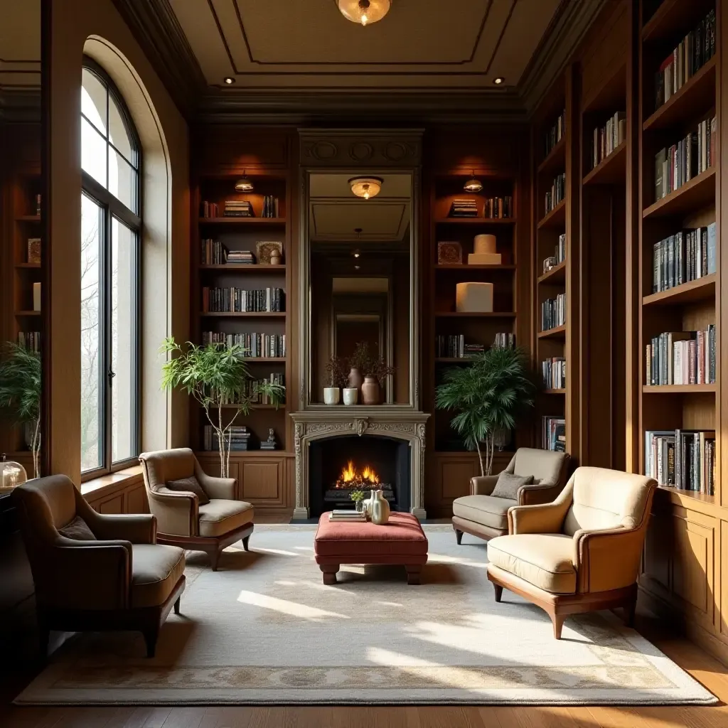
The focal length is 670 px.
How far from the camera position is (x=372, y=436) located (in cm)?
735

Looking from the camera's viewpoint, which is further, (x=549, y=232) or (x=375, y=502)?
(x=549, y=232)

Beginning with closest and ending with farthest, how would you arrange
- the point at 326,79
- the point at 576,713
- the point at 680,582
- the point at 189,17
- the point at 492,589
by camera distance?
1. the point at 576,713
2. the point at 680,582
3. the point at 492,589
4. the point at 189,17
5. the point at 326,79

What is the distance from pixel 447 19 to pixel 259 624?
16.5ft

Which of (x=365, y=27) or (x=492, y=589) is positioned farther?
(x=365, y=27)

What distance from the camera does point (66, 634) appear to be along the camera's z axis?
3.78m

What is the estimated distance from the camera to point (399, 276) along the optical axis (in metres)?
7.39

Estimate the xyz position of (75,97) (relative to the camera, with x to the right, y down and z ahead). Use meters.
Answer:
(-1.85, -1.71, 4.29)

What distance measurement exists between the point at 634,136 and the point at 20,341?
404 centimetres

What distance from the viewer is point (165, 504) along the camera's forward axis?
512cm

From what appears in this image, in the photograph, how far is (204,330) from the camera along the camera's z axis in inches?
299

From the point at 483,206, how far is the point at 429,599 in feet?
15.5

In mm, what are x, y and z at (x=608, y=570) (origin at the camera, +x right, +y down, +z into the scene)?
(1368, 1157, 3750)

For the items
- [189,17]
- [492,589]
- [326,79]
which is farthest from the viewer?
[326,79]

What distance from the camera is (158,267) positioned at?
6645mm

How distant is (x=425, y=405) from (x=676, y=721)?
15.6ft

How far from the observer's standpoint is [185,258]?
718 centimetres

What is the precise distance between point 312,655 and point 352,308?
177 inches

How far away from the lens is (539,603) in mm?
3805

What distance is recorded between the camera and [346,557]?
468cm

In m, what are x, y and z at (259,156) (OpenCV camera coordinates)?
(-1.17, -2.31, 7.46)

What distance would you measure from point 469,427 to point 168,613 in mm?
3938
